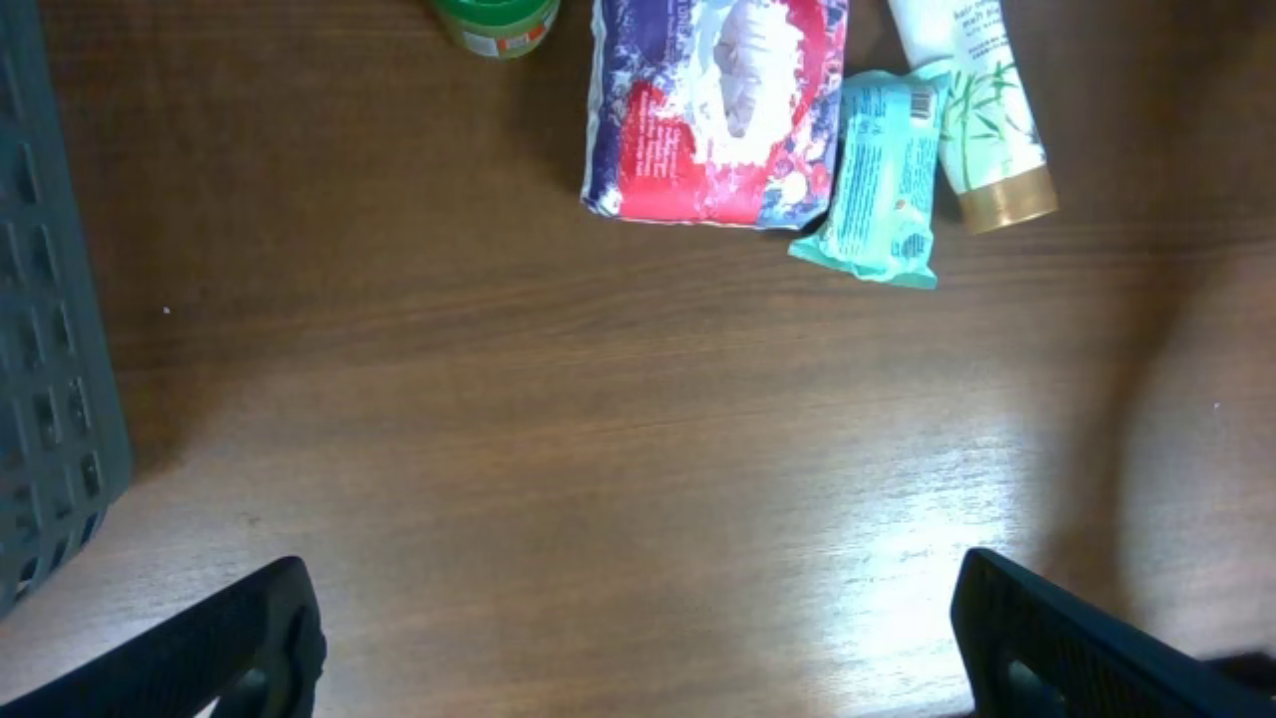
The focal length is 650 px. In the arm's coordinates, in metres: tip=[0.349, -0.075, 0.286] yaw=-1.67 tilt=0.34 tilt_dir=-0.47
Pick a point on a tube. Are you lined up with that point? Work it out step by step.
Tube: pixel (1011, 180)
Where the gripper would land: (576, 348)
Gap right in the image ≈ 0.237 m
Gap up in the image ≈ 0.098 m
Image right, in the arm's axes = (cos(yaw), sin(yaw)) = (cos(-1.67), sin(-1.67)) = (-0.099, -0.995)
Image up, in the arm's axes = (-sin(yaw), cos(yaw)) = (0.995, -0.099)
Move = gap right × image right + gap up × image up = 0.237 × (-0.099, -0.995) + 0.098 × (0.995, -0.099) = (0.074, -0.246) m
Goal = tip + move = (0.349, -0.075) + (0.074, -0.246) = (0.423, -0.321) m
Distance to move = √(0.074² + (-0.246)²) = 0.257 m
Lined up (within 0.02 m)? 0.257 ≥ 0.02, so no
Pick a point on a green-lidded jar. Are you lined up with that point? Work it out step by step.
Green-lidded jar: pixel (499, 28)
Where the gripper would land: (576, 348)
Gap right in the image ≈ -0.037 m
Gap up in the image ≈ 0.155 m
Image right, in the arm's axes = (cos(yaw), sin(yaw)) = (cos(-1.67), sin(-1.67)) = (-0.099, -0.995)
Image up, in the arm's axes = (-sin(yaw), cos(yaw)) = (0.995, -0.099)
Move = gap right × image right + gap up × image up = -0.037 × (-0.099, -0.995) + 0.155 × (0.995, -0.099) = (0.158, 0.021) m
Goal = tip + move = (0.349, -0.075) + (0.158, 0.021) = (0.507, -0.054) m
Distance to move = √(0.158² + 0.021²) = 0.159 m
Lined up (within 0.02 m)? 0.159 ≥ 0.02, so no
